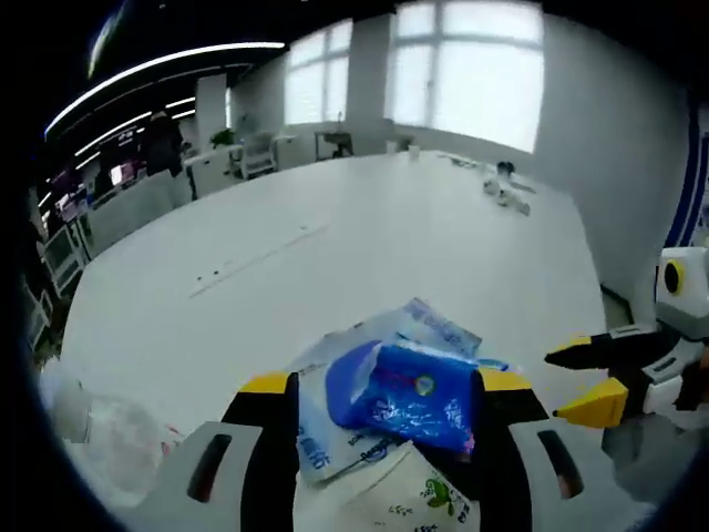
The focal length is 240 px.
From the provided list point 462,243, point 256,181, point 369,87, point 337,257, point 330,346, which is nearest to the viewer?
point 330,346

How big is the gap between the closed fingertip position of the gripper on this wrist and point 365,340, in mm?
119

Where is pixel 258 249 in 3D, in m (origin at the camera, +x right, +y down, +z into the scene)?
(-0.219, -0.042, 0.393)

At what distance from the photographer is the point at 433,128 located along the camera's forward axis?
2062 millimetres

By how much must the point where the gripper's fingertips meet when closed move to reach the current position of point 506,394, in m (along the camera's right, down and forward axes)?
(0.054, -0.003, -0.050)

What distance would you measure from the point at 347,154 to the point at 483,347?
2.90 metres

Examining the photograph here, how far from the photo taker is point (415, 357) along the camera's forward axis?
17.4 centimetres

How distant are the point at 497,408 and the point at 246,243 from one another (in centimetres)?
47.0

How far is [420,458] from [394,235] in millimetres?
388

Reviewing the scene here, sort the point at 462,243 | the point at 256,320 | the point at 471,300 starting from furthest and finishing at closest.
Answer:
1. the point at 462,243
2. the point at 471,300
3. the point at 256,320

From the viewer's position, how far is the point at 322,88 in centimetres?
260.3

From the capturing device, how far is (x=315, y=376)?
0.661 ft

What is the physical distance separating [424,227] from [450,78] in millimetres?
2241

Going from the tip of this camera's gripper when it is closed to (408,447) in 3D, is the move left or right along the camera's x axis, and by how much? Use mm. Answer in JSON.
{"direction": "right", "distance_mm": 23}

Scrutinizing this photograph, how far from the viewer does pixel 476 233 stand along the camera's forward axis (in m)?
0.49

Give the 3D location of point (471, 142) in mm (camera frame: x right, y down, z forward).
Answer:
(911, -1265, 1900)

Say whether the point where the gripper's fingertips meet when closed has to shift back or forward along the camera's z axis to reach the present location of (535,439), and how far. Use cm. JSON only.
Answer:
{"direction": "back", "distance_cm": 7.8}

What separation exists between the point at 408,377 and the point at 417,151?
1336mm

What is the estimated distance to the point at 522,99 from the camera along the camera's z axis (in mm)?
1342

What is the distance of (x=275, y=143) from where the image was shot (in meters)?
2.54

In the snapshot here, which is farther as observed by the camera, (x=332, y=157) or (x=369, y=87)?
(x=332, y=157)

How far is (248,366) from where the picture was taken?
0.21 metres

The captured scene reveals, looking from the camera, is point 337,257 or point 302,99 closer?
point 337,257

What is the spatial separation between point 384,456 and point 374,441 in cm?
1.6

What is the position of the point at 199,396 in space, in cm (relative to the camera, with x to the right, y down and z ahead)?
(-18.8, 13.0, 17.0)

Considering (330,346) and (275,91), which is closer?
(330,346)

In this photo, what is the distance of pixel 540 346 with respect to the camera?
247mm
